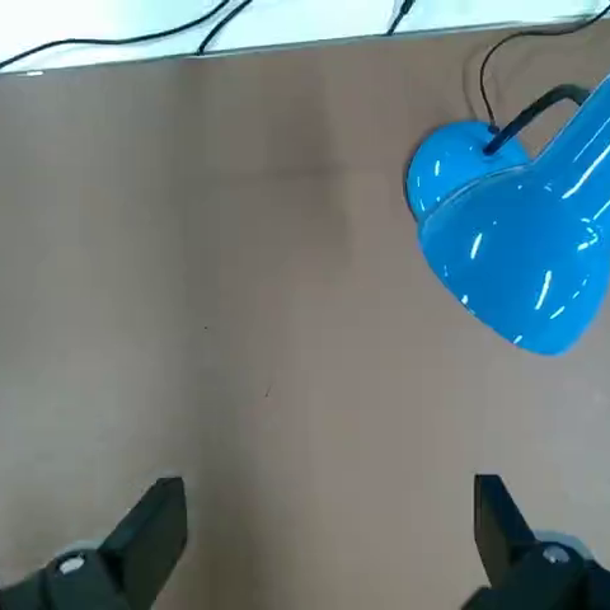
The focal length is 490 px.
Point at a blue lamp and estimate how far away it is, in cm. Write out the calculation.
Location: (519, 229)
Edges: (461, 301), (601, 83)
Size in pixels = √((601 − 461)² + (301 − 83)²) = 259 px
Real size ≈ 11.7 cm
Depth = focal length × real size / size in pixels = 490 × 11.7 / 259 = 22.1 cm
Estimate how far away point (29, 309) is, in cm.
55.2
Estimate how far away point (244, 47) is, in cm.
55.0
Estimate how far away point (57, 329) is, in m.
0.55
